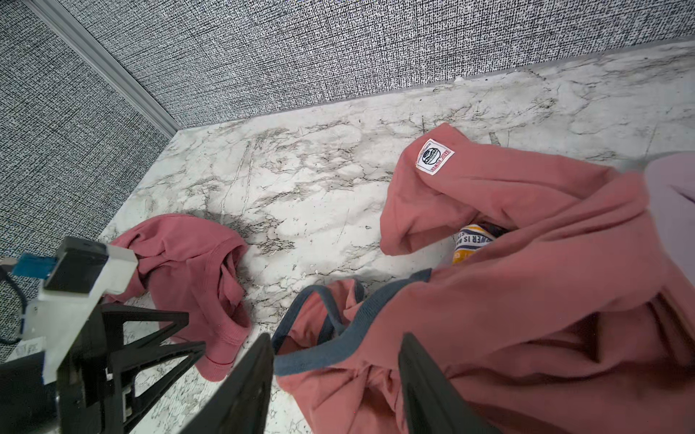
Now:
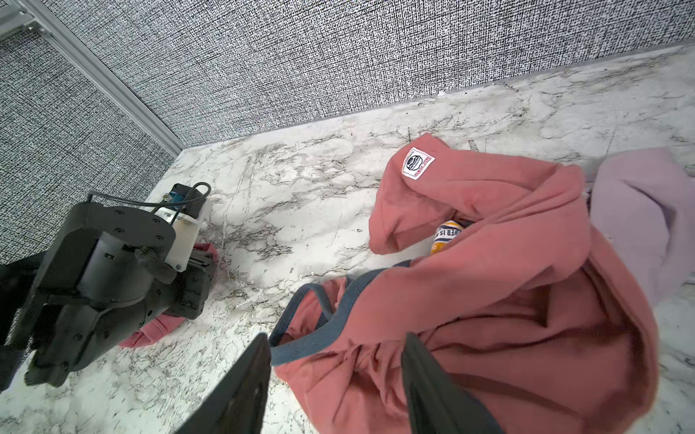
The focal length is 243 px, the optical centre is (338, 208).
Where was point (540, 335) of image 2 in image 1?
[590, 370]
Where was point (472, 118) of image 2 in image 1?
[493, 108]
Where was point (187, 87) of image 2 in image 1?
[181, 63]
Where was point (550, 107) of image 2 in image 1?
[581, 98]
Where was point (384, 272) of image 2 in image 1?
[407, 287]
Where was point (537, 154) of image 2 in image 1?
[567, 151]
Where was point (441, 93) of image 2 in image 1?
[458, 79]
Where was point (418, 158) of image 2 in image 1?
[435, 151]
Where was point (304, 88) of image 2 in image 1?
[308, 68]
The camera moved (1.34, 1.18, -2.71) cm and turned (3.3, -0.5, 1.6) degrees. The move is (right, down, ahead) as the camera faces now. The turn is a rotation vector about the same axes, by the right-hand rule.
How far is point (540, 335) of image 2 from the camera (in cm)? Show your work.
Same point in image 1: (590, 370)
Lens distortion: small, but non-square pixels can throw off triangulation
Depth ≈ 15.5 cm
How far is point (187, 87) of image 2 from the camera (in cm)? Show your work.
Same point in image 1: (181, 63)
Lens distortion: small, but non-square pixels can throw off triangulation
Depth ≈ 62.3 cm
